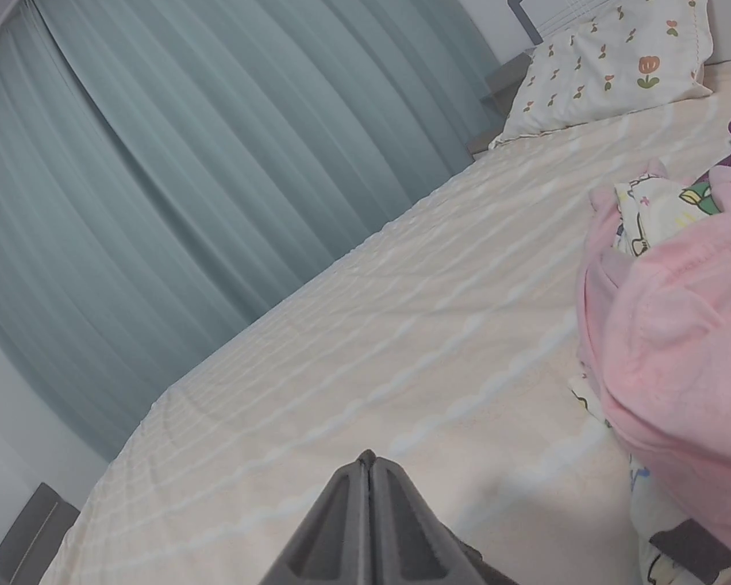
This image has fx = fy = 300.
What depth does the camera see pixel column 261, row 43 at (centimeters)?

98.1

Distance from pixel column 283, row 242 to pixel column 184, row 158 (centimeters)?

57.4

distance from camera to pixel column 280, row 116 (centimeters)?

109.1

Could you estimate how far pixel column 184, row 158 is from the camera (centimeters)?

109.0

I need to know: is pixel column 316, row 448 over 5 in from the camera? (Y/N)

Y

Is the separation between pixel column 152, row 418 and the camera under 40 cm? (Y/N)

N

